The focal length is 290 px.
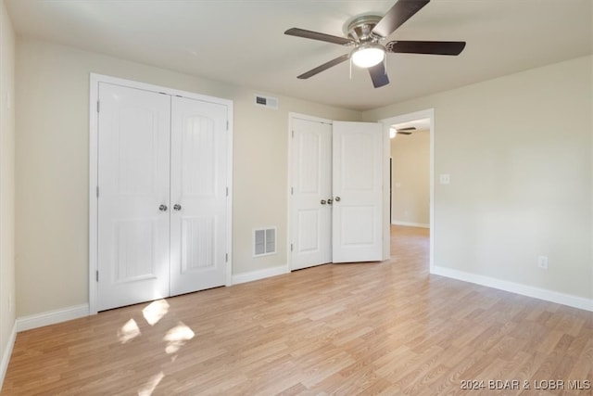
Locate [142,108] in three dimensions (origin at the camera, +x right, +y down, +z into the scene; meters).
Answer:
(-1.55, -0.90, 2.92)

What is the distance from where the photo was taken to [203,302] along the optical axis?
3006mm

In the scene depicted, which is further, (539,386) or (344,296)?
(344,296)

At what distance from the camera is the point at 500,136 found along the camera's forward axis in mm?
3383

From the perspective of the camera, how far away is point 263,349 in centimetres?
213

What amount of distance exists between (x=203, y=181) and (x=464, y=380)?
2.92 metres

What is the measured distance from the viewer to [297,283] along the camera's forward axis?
3.62 m

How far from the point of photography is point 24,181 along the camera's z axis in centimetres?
241

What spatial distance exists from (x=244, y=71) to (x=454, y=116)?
2717 millimetres

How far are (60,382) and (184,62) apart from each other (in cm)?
275

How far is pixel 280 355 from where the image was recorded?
2.05 metres

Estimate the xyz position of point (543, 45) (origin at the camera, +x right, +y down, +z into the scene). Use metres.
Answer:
(2.20, -1.35, 2.58)

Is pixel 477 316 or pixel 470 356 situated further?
pixel 477 316

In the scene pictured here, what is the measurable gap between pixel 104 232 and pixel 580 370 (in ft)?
12.6

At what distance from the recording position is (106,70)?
9.01 ft

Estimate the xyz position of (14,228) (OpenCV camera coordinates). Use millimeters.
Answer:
(-2268, 246, 2334)

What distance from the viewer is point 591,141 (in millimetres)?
2781

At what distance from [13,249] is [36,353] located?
0.83m

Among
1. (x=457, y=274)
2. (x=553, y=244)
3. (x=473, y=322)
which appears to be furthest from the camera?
(x=457, y=274)

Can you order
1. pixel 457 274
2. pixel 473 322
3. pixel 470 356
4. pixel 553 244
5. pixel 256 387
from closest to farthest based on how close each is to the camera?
pixel 256 387 < pixel 470 356 < pixel 473 322 < pixel 553 244 < pixel 457 274

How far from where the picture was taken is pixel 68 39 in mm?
2447

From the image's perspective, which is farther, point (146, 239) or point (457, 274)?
point (457, 274)

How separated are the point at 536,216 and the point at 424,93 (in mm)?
1986
